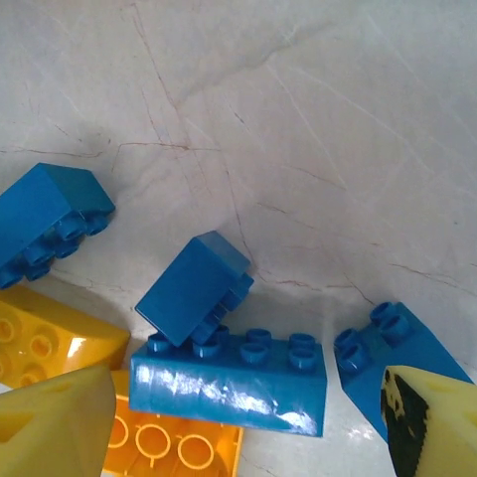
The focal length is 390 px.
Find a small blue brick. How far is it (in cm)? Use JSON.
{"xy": [194, 288], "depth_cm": 12.3}
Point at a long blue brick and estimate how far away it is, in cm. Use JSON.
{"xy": [231, 382], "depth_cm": 12.4}
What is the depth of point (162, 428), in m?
0.14
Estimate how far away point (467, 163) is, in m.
0.14
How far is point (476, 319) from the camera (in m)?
0.14
